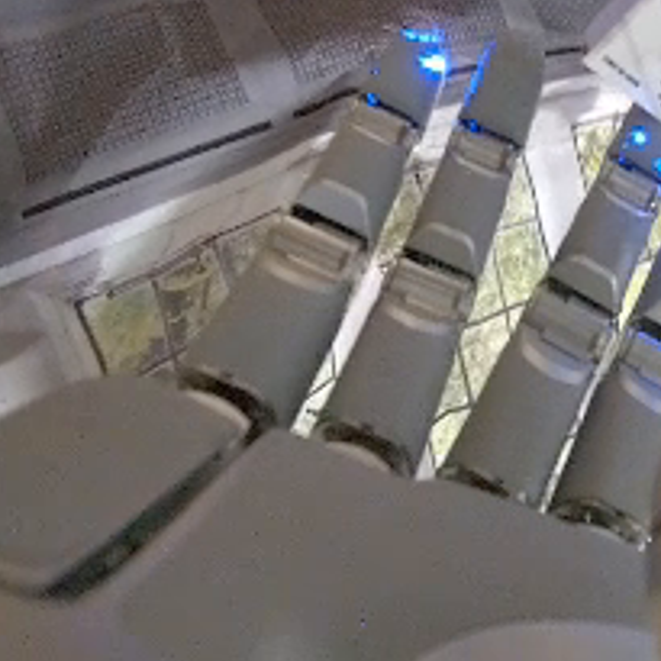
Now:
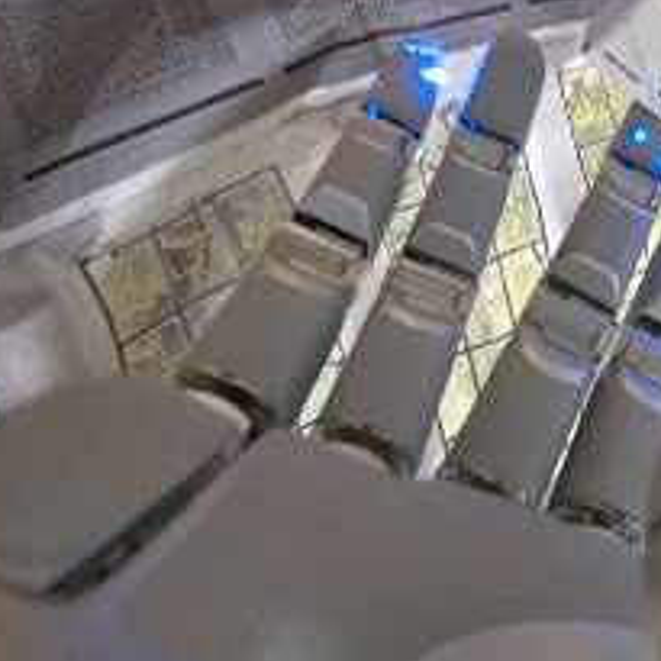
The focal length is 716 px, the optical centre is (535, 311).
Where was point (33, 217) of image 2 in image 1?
[29, 254]
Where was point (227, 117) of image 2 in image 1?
[234, 159]
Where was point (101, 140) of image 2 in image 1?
[104, 178]
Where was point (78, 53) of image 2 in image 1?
[88, 90]
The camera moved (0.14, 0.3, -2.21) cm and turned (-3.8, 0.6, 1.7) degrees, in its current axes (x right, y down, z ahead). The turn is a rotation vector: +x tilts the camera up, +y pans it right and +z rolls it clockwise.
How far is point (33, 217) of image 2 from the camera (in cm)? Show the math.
Same point in image 1: (29, 254)
Lens distortion: small, but non-square pixels can throw off triangulation
Estimated depth ≈ 54.2 cm
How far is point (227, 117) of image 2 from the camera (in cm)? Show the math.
Same point in image 1: (234, 159)
Lens distortion: small, but non-square pixels can throw off triangulation
Estimated depth ≈ 58.1 cm
